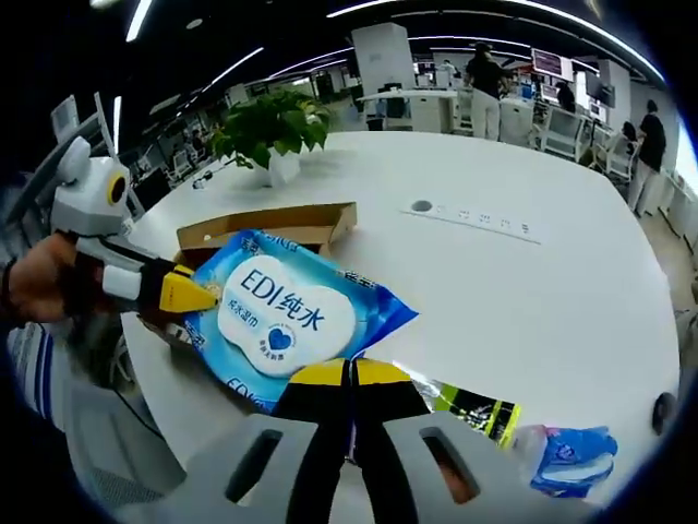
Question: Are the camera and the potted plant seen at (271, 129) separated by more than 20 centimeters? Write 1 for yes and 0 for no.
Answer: 1

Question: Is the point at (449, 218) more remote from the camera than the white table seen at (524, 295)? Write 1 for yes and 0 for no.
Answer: 1

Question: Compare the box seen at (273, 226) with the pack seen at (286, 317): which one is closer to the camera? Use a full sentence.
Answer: Between the box seen at (273, 226) and the pack seen at (286, 317), the one more in the foreground is the pack.

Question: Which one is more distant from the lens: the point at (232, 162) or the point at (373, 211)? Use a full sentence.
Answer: Looking at the point at (232, 162) and the point at (373, 211), the one further back is the point at (232, 162).

